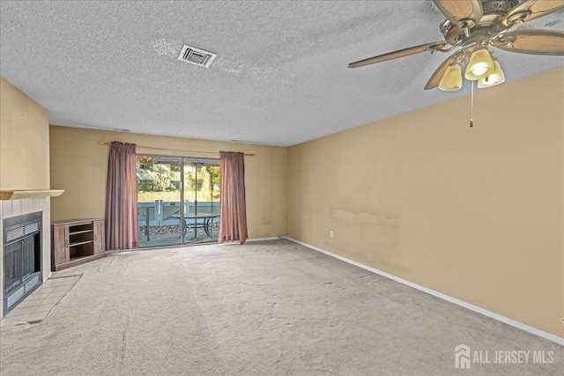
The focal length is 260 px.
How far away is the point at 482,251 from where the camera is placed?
2783 mm

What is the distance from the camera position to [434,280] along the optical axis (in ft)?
10.6

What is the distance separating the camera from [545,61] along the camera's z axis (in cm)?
214

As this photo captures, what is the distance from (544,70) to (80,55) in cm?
390

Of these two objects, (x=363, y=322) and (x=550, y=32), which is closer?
(x=550, y=32)

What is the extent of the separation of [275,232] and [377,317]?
4.15m

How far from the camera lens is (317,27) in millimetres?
1693

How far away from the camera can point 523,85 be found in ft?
8.16

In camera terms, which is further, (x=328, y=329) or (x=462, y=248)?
(x=462, y=248)

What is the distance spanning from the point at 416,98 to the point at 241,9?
232cm

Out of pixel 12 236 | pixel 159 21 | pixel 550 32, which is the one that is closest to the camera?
pixel 550 32

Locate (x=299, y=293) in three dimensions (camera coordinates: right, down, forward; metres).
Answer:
(0.21, 1.30, 3.24)

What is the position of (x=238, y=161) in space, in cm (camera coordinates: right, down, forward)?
(-101, -61, 608)

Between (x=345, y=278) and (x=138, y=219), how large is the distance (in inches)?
166

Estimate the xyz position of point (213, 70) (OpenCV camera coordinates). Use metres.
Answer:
(-0.60, -1.05, 2.33)

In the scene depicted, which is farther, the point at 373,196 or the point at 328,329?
the point at 373,196

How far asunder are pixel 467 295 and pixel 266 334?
225cm

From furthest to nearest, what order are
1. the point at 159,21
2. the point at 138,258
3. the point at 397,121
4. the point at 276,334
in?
the point at 138,258
the point at 397,121
the point at 276,334
the point at 159,21

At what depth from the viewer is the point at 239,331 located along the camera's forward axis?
2.38m

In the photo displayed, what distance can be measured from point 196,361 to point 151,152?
175 inches

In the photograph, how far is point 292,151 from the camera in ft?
21.2

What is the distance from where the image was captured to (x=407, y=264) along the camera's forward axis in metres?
3.58

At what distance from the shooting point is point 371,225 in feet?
13.7
